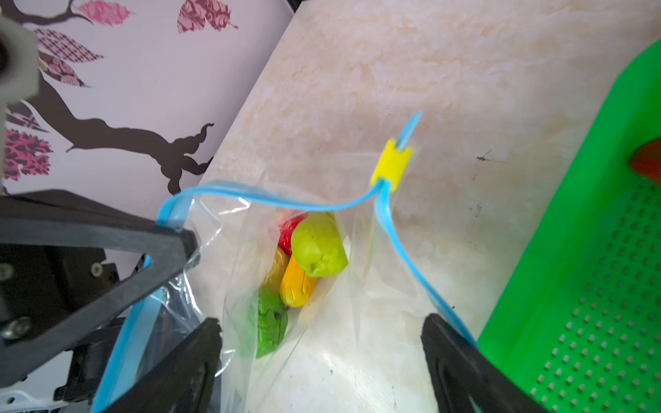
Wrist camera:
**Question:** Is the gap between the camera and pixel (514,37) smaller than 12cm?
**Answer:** nope

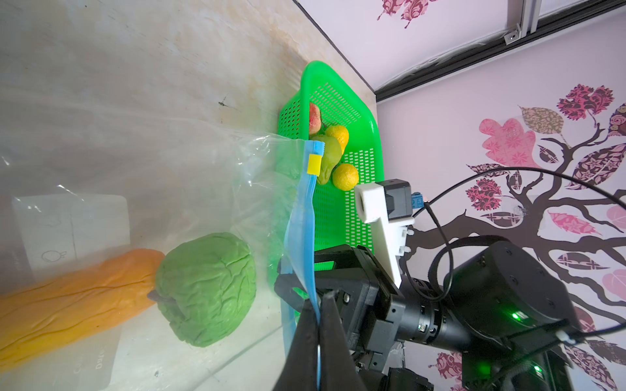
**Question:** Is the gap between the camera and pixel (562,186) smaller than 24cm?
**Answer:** nope

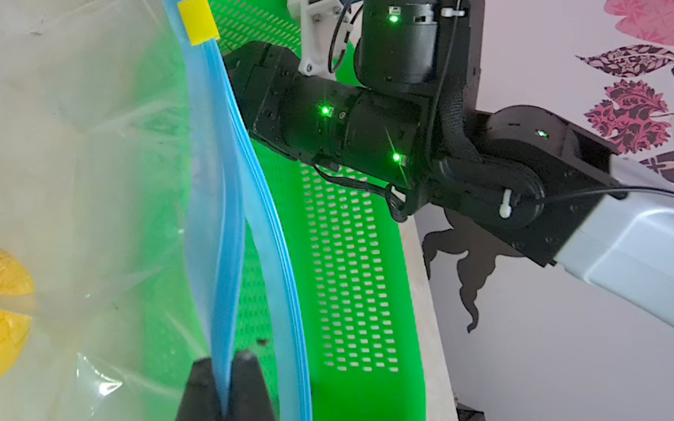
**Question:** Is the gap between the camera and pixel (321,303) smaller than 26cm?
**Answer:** nope

